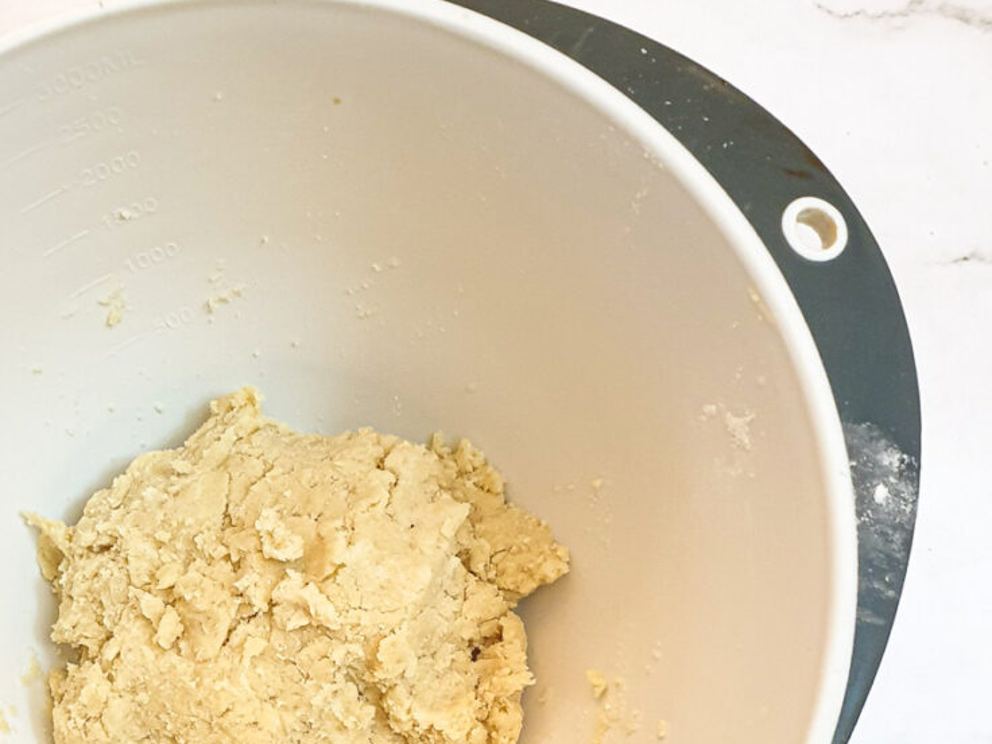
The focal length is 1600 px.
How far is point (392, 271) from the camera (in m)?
0.388
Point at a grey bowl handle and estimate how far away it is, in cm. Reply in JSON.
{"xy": [818, 289], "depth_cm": 33.2}
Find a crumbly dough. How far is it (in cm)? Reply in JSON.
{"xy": [289, 638], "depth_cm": 37.8}
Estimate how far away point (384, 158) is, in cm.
36.5
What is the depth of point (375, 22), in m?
0.334
